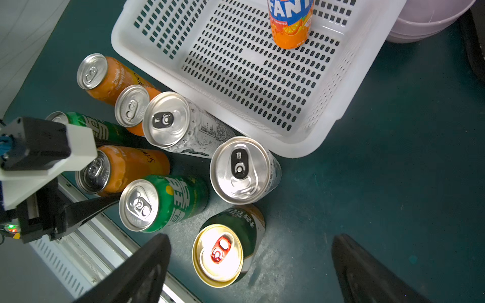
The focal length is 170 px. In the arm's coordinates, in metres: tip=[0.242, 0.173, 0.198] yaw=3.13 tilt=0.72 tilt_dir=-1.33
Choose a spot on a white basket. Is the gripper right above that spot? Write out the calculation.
White basket: pixel (202, 45)
Where the gripper would land: (271, 209)
Gap right in the image: about -0.132 m
Gap up in the image: about 0.295 m
Image right, in the arm's axes = (cos(yaw), sin(yaw)) = (cos(3.13), sin(3.13)) = (-1.000, 0.012)
Image up, in the arm's axes = (-sin(yaw), cos(yaw)) = (-0.012, -1.000)
Move = gap right * image right + gap up * image up = -0.132 * (-1.000, 0.012) + 0.295 * (-0.012, -1.000) = (0.128, -0.297) m
New position = tip + move = (0.242, 0.173) + (0.128, -0.297) = (0.370, -0.124) m
Length of the move = sqrt(0.128^2 + (-0.297)^2) = 0.323 m
Lined up (within 0.02 m)? 0.323 >= 0.02, so no
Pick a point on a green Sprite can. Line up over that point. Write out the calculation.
Green Sprite can: pixel (159, 200)
Where the gripper would land: (271, 209)
Gap right in the image: about -0.118 m
Gap up in the image: about 0.017 m
Image right, in the arm's axes = (cos(yaw), sin(yaw)) = (cos(3.13), sin(3.13)) = (-1.000, 0.012)
Image up, in the arm's axes = (-sin(yaw), cos(yaw)) = (-0.012, -1.000)
Move = gap right * image right + gap up * image up = -0.118 * (-1.000, 0.012) + 0.017 * (-0.012, -1.000) = (0.118, -0.018) m
New position = tip + move = (0.242, 0.173) + (0.118, -0.018) = (0.360, 0.155) m
Length of the move = sqrt(0.118^2 + (-0.018)^2) = 0.119 m
Lined up before the move (within 0.02 m)? 0.119 >= 0.02, so no
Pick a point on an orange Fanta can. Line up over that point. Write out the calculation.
Orange Fanta can: pixel (290, 13)
Where the gripper would land: (271, 209)
Gap right in the image: about 0.037 m
Gap up in the image: about 0.245 m
Image right, in the arm's axes = (cos(yaw), sin(yaw)) = (cos(3.13), sin(3.13)) = (-1.000, 0.012)
Image up, in the arm's axes = (-sin(yaw), cos(yaw)) = (-0.012, -1.000)
Move = gap right * image right + gap up * image up = 0.037 * (-1.000, 0.012) + 0.245 * (-0.012, -1.000) = (-0.040, -0.245) m
New position = tip + move = (0.242, 0.173) + (-0.040, -0.245) = (0.202, -0.072) m
Length of the move = sqrt((-0.040)^2 + (-0.245)^2) = 0.248 m
Lined up before the move (within 0.02 m)? 0.248 >= 0.02, so no
